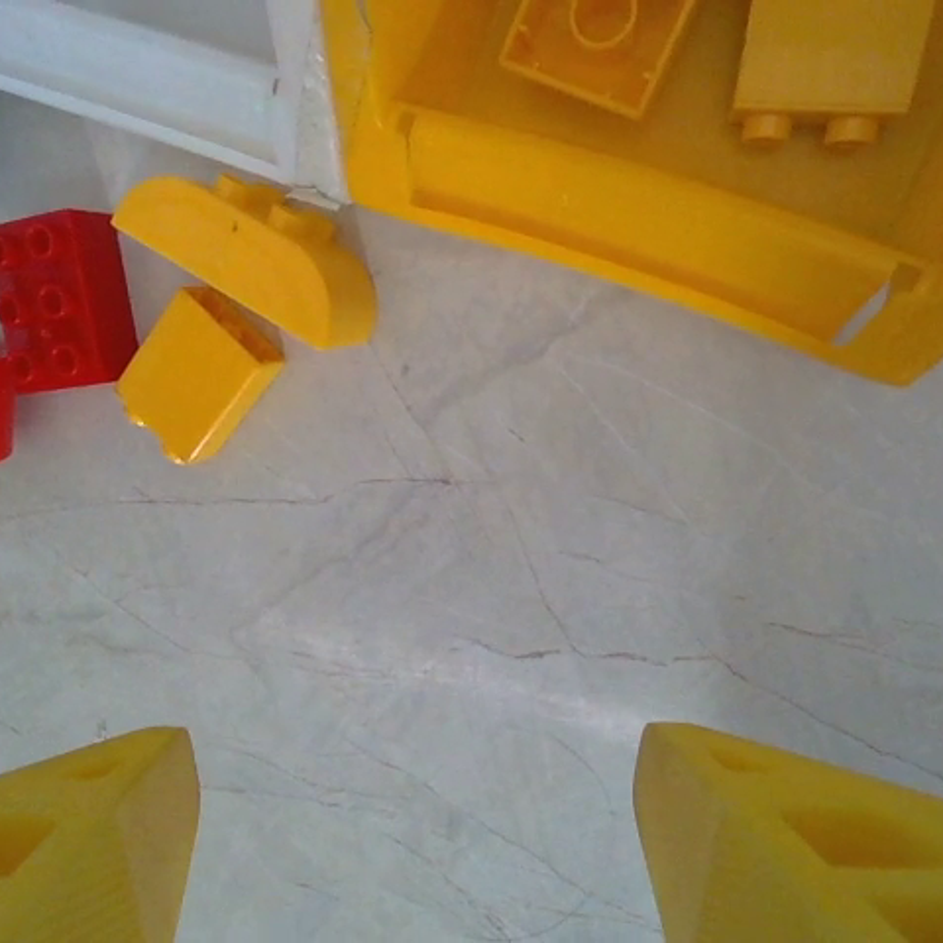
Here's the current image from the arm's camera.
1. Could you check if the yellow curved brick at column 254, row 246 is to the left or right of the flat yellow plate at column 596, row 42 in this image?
Left
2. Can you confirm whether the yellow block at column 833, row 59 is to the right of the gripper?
Yes
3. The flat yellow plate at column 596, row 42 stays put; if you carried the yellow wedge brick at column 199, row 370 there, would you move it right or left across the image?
Right
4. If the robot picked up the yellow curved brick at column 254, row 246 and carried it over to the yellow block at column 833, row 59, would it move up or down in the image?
Up
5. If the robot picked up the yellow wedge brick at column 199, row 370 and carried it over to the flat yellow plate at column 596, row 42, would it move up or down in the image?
Up
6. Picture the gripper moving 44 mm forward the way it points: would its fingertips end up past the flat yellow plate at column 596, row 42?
No
